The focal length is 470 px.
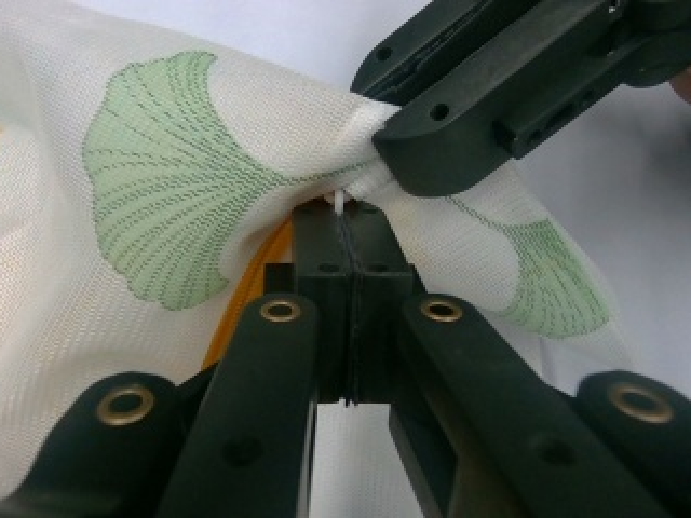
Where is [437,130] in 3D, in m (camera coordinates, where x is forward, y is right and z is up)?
(0.085, 0.016, 0.023)

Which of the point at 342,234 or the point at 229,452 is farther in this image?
the point at 342,234

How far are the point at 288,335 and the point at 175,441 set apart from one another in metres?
0.020

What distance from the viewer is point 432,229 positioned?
0.367 ft

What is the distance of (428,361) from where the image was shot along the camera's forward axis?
0.207 feet

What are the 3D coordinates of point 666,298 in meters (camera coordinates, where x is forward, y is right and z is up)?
(0.162, 0.104, -0.013)

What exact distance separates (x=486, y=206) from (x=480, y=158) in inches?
1.09

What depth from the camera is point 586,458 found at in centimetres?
4.9

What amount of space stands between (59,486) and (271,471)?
2.2cm

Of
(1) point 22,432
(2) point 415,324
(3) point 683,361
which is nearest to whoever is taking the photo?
(2) point 415,324

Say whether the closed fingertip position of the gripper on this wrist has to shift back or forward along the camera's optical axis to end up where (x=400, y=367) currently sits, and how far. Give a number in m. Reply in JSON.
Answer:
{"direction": "back", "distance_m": 0.030}

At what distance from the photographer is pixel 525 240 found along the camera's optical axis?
4.84 inches

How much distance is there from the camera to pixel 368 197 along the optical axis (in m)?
0.103

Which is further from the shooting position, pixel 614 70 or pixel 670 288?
pixel 670 288

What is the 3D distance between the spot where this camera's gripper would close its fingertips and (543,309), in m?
0.064

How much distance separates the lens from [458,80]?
0.088 metres

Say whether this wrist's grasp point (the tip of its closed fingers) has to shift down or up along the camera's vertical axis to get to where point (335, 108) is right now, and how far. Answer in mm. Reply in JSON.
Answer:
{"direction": "up", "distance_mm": 25}

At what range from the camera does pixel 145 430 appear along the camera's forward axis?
0.173ft

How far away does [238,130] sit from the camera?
0.312 feet

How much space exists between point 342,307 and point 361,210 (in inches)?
1.12

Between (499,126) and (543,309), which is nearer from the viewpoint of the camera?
(499,126)

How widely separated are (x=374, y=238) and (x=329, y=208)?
1.7cm

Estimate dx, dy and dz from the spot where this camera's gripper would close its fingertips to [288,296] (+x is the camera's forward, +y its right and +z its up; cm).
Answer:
(-3.3, -0.4, -1.1)

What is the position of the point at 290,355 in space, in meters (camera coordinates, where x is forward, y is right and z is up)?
(0.062, -0.007, -0.013)

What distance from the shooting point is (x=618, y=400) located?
0.060 m

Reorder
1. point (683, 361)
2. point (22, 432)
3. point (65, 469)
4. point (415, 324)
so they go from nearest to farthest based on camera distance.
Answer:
1. point (65, 469)
2. point (415, 324)
3. point (22, 432)
4. point (683, 361)

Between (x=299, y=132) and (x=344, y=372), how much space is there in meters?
0.048
